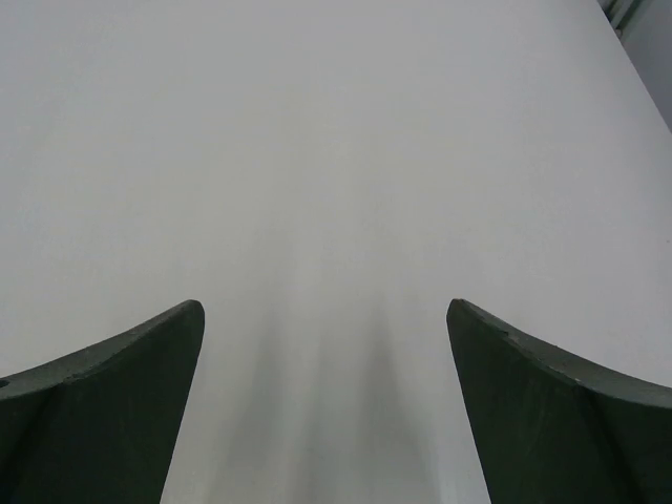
Q1. Pixel [102, 338] — depth? [cm]
A1. 21.7 cm

Q2. How far into the scene is pixel [526, 247], counting from the camera? [cm]
A2. 26.0 cm

Q3. Estimate the real-world distance between pixel [526, 247] and pixel [323, 309]. [cm]
A3. 13.6 cm

Q4. how far is pixel [609, 116] from pixel [102, 338] in real life
[cm]
A4. 39.6 cm

Q5. Depth check: is pixel [609, 116] in front of pixel [323, 309] from the camera's point of view? Reply YES or NO.
A5. NO

Q6. Would pixel [311, 159] be more than 19 cm from the camera in this shot? Reply YES or NO.
A6. YES

Q7. Less than 10 cm from the camera: is that where pixel [427, 224] is? Reply YES or NO.
A7. NO

Q8. For this image, is pixel [284, 156] less than 70 cm away from the camera? Reply YES or NO.
A8. YES

